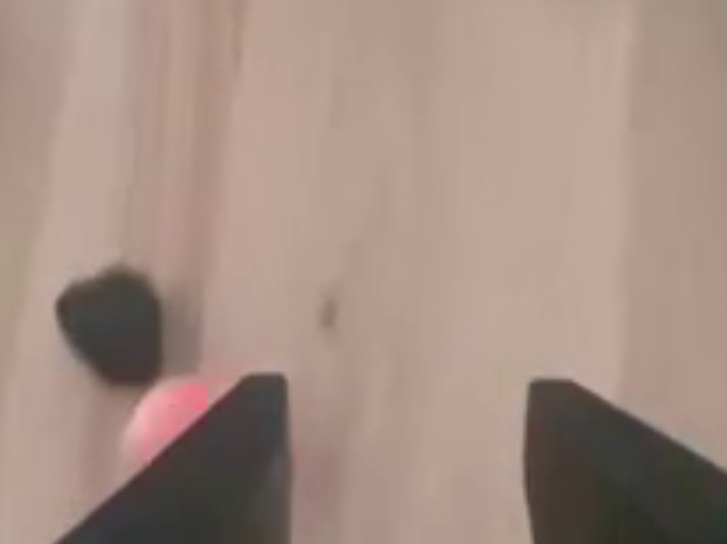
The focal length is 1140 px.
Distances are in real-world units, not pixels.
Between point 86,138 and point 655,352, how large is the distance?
145 mm

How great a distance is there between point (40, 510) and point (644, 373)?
13.6 cm

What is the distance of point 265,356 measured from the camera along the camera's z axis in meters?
0.256

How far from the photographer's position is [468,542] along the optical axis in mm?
236

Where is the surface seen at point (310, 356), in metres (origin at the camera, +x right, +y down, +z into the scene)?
(-0.012, 0.019, 0.254)

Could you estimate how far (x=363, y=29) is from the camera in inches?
10.84

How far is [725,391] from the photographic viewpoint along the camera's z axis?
0.237m

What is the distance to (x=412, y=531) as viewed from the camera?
0.239 metres

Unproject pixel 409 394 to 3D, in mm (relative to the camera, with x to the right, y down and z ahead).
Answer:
(10, 26, 247)

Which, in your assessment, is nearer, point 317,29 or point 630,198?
point 630,198

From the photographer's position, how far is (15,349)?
0.876 ft

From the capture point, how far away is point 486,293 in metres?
0.251

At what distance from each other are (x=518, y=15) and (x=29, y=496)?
0.159 meters

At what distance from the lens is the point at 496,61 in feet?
0.875

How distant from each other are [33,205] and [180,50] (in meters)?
0.053

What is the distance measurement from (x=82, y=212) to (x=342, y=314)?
0.071 metres

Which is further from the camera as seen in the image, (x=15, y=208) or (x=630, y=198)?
(x=15, y=208)

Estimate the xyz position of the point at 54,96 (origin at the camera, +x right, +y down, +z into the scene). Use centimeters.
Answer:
(-7.9, -4.5, 28.6)

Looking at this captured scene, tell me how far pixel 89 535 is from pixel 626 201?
19.8 centimetres

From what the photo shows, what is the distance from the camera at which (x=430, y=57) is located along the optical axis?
0.270 meters
